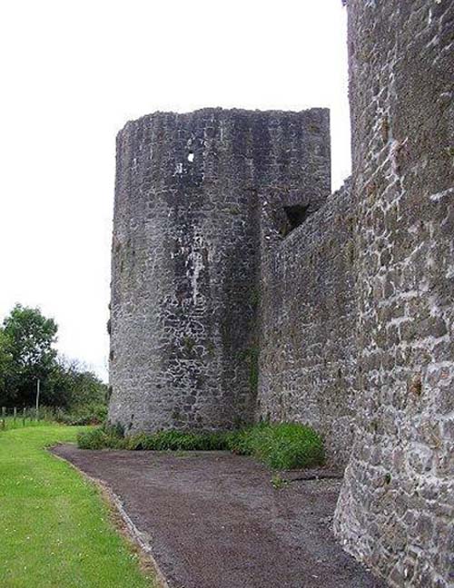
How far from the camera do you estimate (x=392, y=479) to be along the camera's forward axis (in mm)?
6758

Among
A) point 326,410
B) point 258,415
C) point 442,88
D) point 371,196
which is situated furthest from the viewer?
point 258,415

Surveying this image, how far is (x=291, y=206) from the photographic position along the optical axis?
68.5ft

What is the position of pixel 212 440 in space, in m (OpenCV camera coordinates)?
(-0.38, 3.93, 19.86)

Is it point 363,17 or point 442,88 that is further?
point 363,17

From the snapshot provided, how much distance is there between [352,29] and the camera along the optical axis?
8461mm

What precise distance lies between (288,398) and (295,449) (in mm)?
2852

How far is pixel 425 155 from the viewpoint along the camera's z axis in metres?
6.30

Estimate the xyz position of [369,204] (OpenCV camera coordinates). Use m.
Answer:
(1.49, -0.94, 7.77)

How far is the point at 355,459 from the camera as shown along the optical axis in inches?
314

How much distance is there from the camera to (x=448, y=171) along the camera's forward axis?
5.88 metres

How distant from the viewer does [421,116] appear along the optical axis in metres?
6.37

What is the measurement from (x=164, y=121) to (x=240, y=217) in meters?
3.73

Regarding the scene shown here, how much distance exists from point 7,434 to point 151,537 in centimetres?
2021

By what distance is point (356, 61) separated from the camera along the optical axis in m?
8.33

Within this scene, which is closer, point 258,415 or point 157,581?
point 157,581

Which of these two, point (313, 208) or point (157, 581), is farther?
point (313, 208)

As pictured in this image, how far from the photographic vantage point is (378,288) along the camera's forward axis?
7.34 m

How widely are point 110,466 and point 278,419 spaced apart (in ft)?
14.1

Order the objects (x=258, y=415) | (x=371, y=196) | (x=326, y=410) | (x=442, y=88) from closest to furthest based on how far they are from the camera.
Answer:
(x=442, y=88) → (x=371, y=196) → (x=326, y=410) → (x=258, y=415)

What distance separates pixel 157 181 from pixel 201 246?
243cm

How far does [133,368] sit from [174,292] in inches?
101

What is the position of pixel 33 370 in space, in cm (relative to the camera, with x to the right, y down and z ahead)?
(-1332, 527, 5097)
